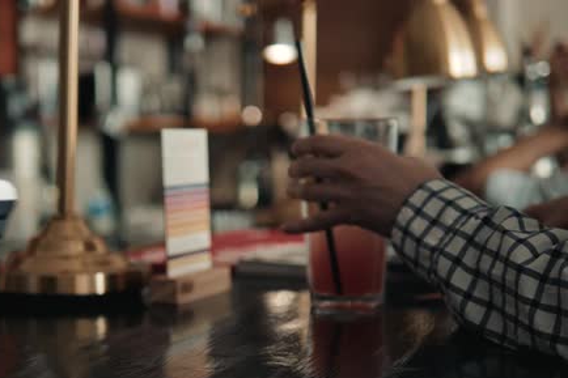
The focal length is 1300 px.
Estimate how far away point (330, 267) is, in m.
1.051
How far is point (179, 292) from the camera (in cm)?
107.7
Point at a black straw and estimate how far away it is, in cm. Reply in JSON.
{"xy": [313, 134], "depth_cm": 103.8}
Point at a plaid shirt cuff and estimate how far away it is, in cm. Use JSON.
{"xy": [431, 223], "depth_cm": 97.3}
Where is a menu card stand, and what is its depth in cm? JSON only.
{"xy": [187, 223], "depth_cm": 110.4}
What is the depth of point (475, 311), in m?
0.933
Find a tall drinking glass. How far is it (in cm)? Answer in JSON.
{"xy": [350, 238], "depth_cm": 107.2}
